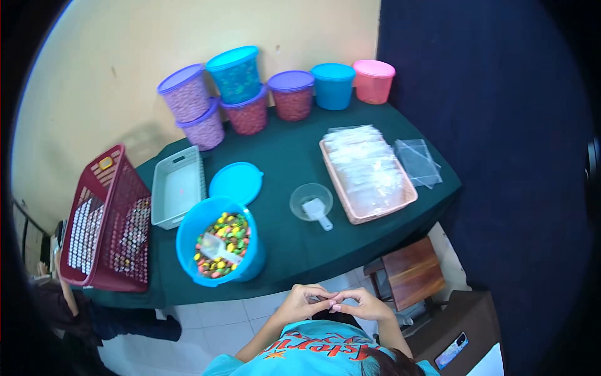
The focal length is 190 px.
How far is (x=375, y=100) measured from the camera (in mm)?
855

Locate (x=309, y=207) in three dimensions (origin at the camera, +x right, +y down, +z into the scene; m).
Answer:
(0.013, 0.078, 0.574)

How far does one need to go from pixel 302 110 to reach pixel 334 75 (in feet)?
0.733

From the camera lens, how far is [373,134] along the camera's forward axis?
0.631 meters

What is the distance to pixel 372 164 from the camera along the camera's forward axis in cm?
57.9

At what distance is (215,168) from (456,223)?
1143 mm

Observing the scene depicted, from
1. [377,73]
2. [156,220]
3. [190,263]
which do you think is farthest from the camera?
[377,73]

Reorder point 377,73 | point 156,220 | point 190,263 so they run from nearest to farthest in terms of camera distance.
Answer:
1. point 190,263
2. point 156,220
3. point 377,73

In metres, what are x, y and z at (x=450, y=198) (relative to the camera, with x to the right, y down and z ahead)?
(0.638, 0.072, 0.671)

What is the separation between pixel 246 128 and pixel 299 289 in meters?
0.685

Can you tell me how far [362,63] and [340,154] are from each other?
55.8cm

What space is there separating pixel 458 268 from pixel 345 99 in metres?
1.029

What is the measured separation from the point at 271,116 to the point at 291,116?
11.7 centimetres

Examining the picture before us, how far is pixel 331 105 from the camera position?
85.8cm

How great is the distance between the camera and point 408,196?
0.548 metres

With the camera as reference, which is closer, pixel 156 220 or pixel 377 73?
pixel 156 220

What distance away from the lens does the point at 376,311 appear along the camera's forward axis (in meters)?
0.266

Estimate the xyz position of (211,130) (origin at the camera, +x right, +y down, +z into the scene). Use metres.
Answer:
(-0.393, -0.215, 0.717)

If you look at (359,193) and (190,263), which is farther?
(359,193)

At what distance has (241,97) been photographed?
0.656 metres

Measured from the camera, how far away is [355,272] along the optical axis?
1140 mm

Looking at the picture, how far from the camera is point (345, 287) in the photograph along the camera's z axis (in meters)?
1.088
